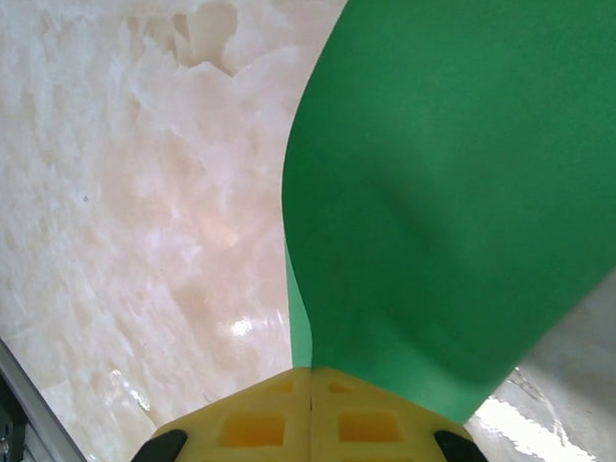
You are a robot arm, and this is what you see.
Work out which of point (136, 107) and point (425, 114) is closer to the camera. point (425, 114)
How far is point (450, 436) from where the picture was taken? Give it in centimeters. 6.1
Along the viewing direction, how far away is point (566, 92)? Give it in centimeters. 9.2
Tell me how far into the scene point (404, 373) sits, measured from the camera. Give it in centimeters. 12.0
